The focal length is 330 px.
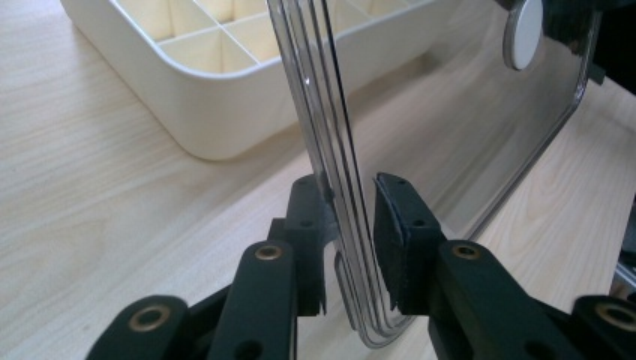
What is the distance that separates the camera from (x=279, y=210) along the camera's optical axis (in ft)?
0.67

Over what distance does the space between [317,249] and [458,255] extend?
0.03 meters

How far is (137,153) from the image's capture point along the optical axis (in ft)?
0.65

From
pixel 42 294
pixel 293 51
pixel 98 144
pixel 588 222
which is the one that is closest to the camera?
pixel 293 51

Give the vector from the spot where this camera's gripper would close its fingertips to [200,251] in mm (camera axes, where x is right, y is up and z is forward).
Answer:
(-74, -32, 65)

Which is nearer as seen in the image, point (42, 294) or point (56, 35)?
point (42, 294)

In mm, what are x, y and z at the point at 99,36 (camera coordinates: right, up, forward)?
(-140, 92, 208)

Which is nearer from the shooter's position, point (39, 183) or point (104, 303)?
point (104, 303)

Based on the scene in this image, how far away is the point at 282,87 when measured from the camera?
183 millimetres

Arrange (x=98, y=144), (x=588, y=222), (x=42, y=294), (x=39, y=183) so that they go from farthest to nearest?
(x=588, y=222) → (x=98, y=144) → (x=39, y=183) → (x=42, y=294)

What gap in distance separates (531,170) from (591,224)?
63 millimetres

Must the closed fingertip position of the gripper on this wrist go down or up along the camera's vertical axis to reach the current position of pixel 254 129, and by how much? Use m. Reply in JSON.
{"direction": "up", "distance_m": 0.038}

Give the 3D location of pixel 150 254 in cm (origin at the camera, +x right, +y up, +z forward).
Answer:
(-8.8, -3.9, 17.1)

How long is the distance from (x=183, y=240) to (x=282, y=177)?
72 mm

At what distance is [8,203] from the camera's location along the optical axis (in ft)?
0.55

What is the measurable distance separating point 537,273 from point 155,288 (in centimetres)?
24.9

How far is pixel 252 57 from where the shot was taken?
0.20 metres

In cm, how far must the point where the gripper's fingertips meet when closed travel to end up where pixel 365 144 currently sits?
14.6

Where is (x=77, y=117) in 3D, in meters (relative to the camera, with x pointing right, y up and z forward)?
(-0.150, 0.039, 0.201)

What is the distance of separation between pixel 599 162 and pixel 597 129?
0.06m

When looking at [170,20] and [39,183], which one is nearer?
[39,183]

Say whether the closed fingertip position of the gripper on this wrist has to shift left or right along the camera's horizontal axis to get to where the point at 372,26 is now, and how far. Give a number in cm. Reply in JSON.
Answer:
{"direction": "right", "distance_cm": 2.5}

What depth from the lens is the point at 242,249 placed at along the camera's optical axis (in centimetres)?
18.6

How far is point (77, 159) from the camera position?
0.614 ft

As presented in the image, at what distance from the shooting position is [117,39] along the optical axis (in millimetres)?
182

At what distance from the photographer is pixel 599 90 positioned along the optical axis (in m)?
0.40

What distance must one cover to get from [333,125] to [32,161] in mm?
193
